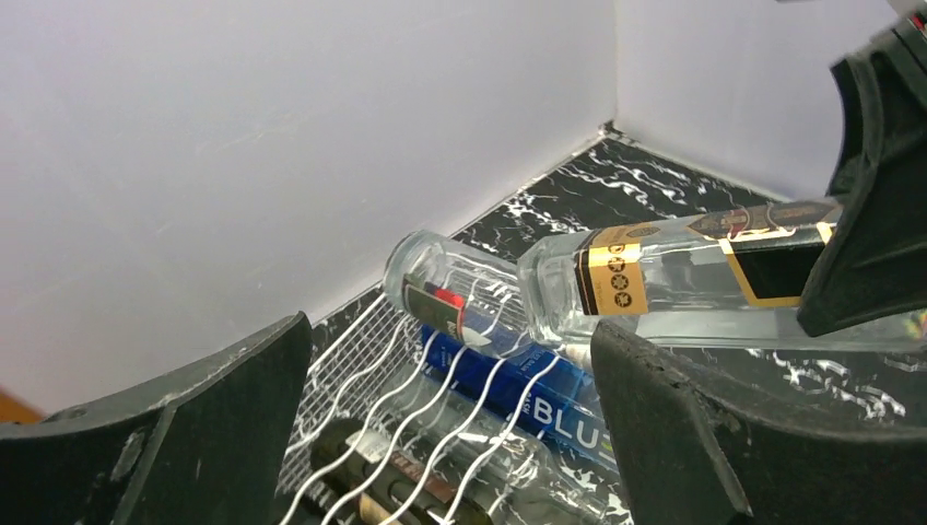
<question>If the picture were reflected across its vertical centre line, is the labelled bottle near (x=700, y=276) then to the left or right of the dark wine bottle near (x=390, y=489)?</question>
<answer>left</answer>
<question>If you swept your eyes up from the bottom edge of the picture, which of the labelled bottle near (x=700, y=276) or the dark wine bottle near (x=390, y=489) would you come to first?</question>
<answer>the dark wine bottle</answer>
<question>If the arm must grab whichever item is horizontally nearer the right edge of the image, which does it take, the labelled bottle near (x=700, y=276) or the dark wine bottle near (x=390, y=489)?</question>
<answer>the labelled bottle</answer>
